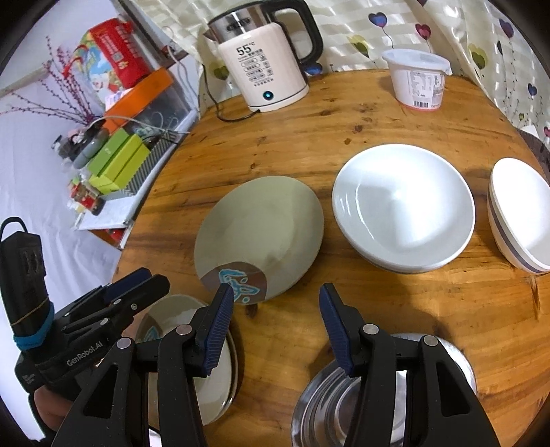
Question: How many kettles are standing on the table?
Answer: Just one kettle

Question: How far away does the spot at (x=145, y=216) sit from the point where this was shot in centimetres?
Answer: 37.1 cm

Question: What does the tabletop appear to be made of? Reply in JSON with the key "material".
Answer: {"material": "wood"}

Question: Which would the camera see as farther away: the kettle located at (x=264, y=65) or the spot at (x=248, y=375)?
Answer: The kettle located at (x=264, y=65)

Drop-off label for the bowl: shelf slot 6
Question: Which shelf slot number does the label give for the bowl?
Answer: The label gives shelf slot 6 for the bowl.

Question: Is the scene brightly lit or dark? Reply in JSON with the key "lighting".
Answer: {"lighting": "brightly lit"}

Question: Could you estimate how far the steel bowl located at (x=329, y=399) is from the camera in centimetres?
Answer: 11.1 cm

